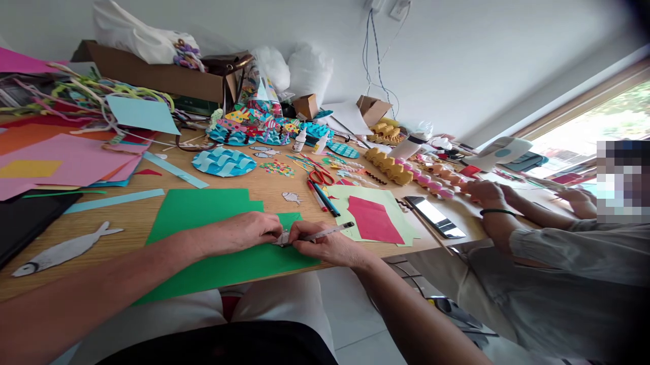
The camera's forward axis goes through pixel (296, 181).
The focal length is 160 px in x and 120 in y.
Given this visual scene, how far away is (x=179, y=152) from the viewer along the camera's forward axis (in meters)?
0.385

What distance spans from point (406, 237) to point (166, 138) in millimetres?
648

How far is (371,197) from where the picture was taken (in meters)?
0.431

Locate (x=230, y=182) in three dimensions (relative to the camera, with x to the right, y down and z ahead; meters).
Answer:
(-0.145, 0.003, 0.349)

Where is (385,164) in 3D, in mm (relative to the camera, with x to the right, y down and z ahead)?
(333, -88, 598)

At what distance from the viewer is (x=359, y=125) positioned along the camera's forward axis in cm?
94.8

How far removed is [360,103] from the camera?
1.016 m

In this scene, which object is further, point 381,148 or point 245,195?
point 381,148

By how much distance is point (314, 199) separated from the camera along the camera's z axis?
37.7 cm

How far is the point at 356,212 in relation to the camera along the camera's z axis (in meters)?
0.374

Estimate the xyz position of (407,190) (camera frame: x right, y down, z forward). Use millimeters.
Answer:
(375, 38, 540)

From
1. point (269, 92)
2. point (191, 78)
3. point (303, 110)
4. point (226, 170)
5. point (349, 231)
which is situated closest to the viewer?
point (349, 231)

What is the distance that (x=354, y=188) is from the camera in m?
0.449

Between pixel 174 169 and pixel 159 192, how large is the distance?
0.081m

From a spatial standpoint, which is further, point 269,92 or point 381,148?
point 381,148

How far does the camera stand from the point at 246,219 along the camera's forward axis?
209mm

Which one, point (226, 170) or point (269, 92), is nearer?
point (226, 170)

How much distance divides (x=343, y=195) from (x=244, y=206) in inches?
9.55

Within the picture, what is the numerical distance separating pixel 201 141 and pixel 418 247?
629 millimetres

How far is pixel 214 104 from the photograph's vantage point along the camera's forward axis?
1.792 ft

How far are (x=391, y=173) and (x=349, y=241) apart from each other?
1.534ft

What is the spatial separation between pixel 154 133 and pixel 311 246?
1.655 feet

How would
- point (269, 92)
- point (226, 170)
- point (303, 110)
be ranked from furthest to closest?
point (303, 110) → point (269, 92) → point (226, 170)
